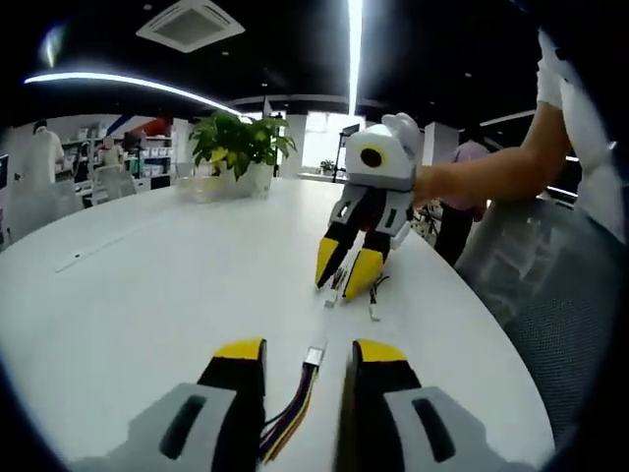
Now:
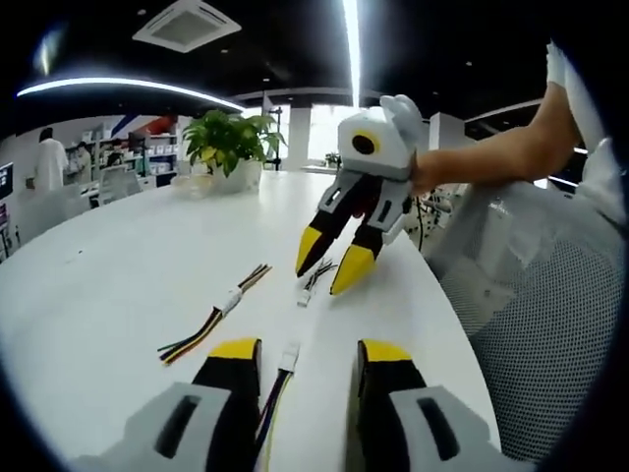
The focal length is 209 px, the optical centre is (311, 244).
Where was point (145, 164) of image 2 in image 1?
[140, 166]
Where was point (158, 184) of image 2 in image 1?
[153, 186]
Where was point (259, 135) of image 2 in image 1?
[271, 138]
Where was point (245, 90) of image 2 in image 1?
[242, 95]
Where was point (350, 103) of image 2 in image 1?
[346, 112]
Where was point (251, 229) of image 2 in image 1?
[280, 236]
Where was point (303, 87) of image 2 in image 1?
[299, 93]
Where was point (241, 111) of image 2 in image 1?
[237, 116]
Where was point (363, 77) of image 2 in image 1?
[360, 85]
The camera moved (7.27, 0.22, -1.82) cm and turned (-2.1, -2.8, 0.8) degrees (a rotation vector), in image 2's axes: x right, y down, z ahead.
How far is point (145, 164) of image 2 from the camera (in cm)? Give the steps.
Same point in image 1: (140, 166)
Lens distortion: too large to triangulate
Estimated depth ≈ 274.7 cm
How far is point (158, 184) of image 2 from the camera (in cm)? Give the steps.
Same point in image 1: (153, 186)
Lens distortion: too large to triangulate
Estimated depth ≈ 412.1 cm
